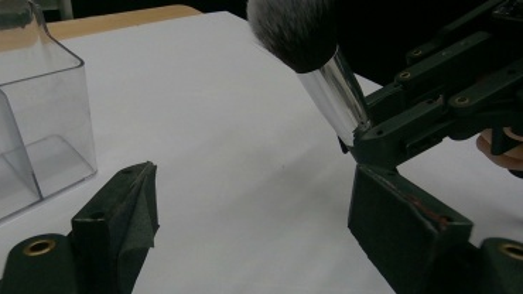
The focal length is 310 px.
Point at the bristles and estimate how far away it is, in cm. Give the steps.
Position in the image: (291, 33)
Edge pixels: (256, 36), (335, 36)
Apparent size = 335 - 256 = 79 px
True size ≈ 3.0 cm
Depth = focal length · true size / apparent size = 310 · 3.0 / 79 = 11.8 cm
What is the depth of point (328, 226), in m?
0.233
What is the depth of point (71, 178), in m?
0.208
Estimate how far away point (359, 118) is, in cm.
14.2
